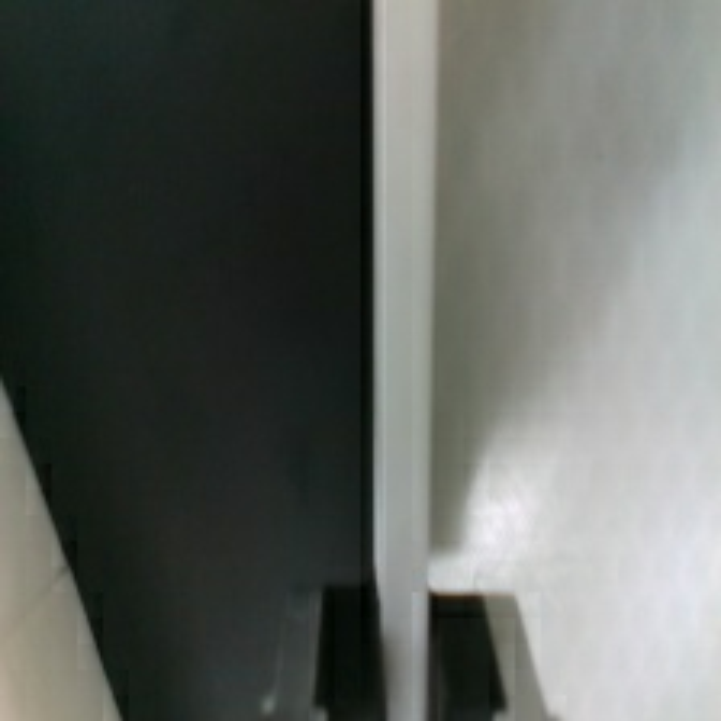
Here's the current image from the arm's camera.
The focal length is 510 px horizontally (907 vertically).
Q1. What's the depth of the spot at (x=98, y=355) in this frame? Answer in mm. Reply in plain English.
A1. From the lens, the spot at (x=98, y=355) is about 126 millimeters away.

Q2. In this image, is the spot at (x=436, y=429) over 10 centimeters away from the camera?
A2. Yes

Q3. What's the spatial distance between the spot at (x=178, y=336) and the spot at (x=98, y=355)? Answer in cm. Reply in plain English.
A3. The segment joining the spot at (x=178, y=336) and the spot at (x=98, y=355) has a length of 2.1 centimeters.

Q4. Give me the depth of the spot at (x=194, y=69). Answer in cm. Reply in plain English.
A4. The spot at (x=194, y=69) has a depth from the camera of 11.3 centimeters.

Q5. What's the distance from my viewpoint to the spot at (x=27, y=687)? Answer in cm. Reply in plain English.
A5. The range from the camera to the spot at (x=27, y=687) is 9.3 centimeters.

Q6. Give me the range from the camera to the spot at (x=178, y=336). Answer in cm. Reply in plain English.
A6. In this image, the depth of the spot at (x=178, y=336) is roughly 12.3 centimeters.

